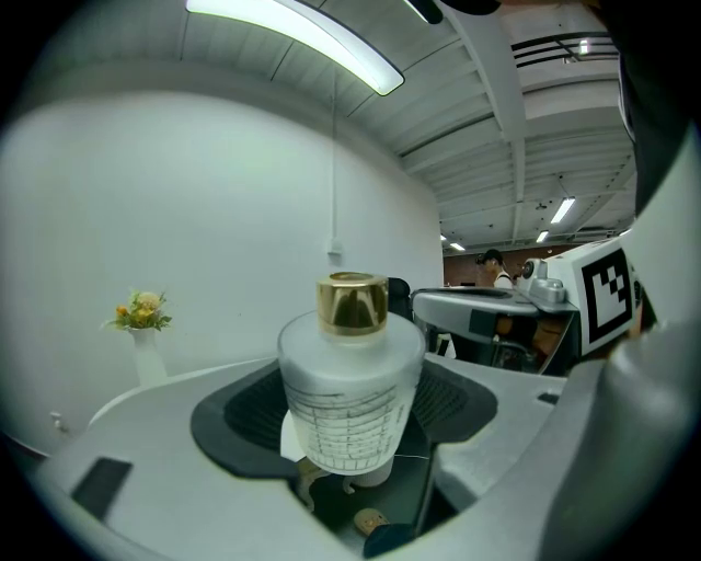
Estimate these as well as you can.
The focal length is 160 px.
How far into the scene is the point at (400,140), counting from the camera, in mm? 1459
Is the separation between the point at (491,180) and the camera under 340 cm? yep
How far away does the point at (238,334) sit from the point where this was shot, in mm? 625
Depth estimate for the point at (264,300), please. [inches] 28.3
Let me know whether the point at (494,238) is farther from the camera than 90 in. yep
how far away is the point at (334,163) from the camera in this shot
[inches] 41.3
